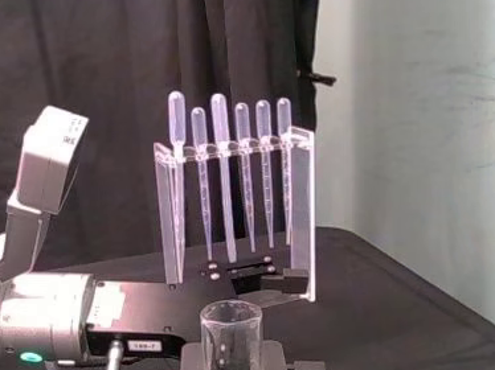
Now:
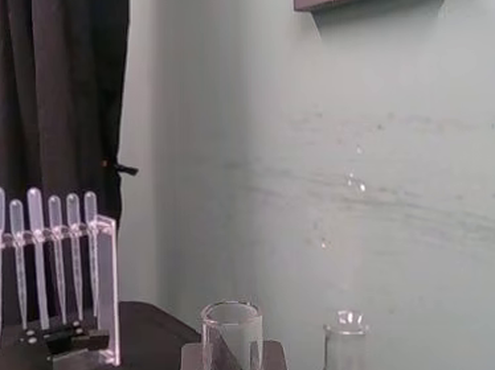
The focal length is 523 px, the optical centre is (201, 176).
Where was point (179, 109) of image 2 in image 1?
[388, 3]
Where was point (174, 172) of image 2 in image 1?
[378, 81]
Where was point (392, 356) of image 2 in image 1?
out of view
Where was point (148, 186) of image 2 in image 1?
[349, 96]
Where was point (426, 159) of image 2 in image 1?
out of view
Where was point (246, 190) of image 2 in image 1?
[476, 100]
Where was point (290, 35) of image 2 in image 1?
out of view
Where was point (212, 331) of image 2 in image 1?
moved
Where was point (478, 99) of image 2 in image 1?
out of view
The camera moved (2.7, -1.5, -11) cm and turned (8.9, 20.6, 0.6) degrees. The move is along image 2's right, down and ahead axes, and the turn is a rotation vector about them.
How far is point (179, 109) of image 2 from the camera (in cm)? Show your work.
Same point in image 1: (388, 3)
Lens distortion: small
Corrected for the turn = (388, 3) rotated by (-8.9, -20.6, -0.6) degrees = (188, 96)
Parallax in y = 96 - 109 = -13 px
Pixels from centre = 96 - 176 = -80 px
Depth = (focal length * move down - pixels from centre * move ahead) / parallax = (523 * (-1.5) - (-80) * (-11)) / (-13) = (-784.5 - 880) / (-13) = -1664.5 / (-13) = 128.0 cm
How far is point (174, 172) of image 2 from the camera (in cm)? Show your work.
Same point in image 1: (378, 81)
Lens distortion: small
Corrected for the turn = (378, 81) rotated by (-8.9, -20.6, -0.6) degrees = (182, 166)
Parallax in x = 182 - 174 = 8 px, too small to triangulate
Depth: about 132.3 cm
